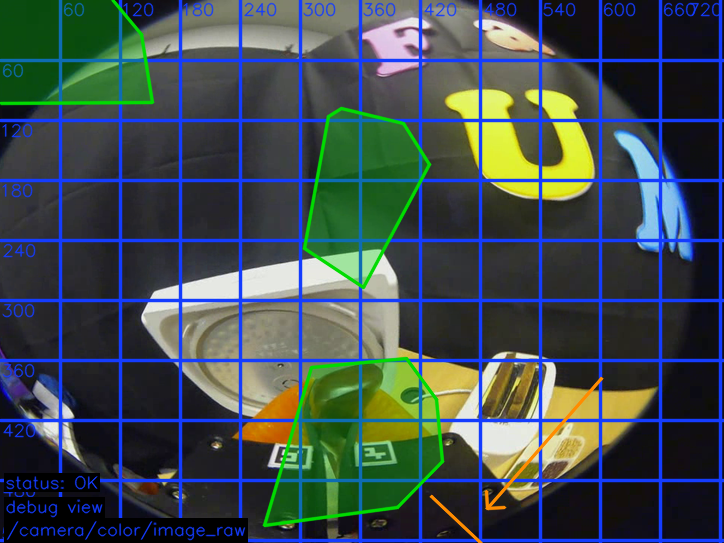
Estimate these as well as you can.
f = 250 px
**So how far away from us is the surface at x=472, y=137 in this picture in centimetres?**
Around 41.4 cm.

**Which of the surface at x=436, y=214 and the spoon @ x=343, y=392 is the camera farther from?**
The surface at x=436, y=214.

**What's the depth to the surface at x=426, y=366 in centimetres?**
Around 56.2 cm.

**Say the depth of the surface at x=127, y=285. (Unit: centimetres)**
Around 45.6 cm.

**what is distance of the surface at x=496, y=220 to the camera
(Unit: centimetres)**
Around 45.9 cm.

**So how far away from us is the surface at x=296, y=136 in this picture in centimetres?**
Around 56.2 cm.

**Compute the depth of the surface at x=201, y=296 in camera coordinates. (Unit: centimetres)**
Around 15.1 cm.

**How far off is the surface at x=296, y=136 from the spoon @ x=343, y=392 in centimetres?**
Around 70.3 cm.

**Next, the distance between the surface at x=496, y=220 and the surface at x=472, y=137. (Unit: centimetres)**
Around 21.5 cm.

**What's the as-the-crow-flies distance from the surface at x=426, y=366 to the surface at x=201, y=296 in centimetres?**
Around 56.1 cm.

